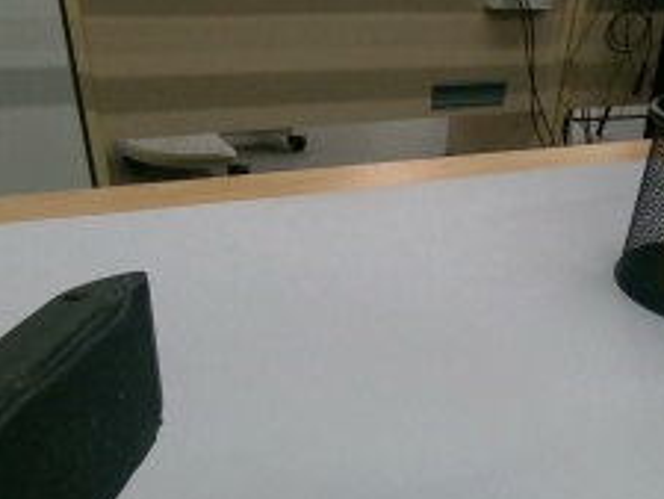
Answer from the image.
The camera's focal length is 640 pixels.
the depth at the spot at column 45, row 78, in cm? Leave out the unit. 129.1
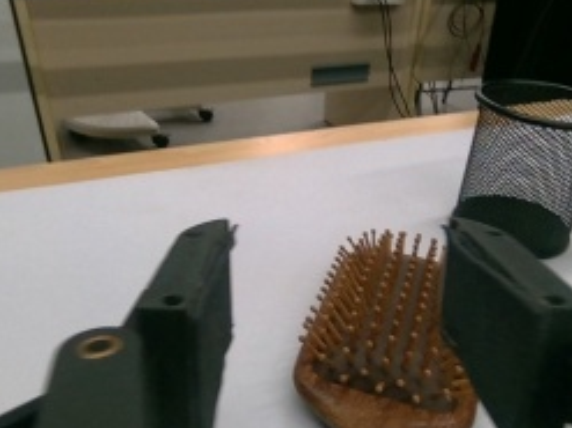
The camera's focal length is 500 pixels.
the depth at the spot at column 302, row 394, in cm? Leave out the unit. 22.3
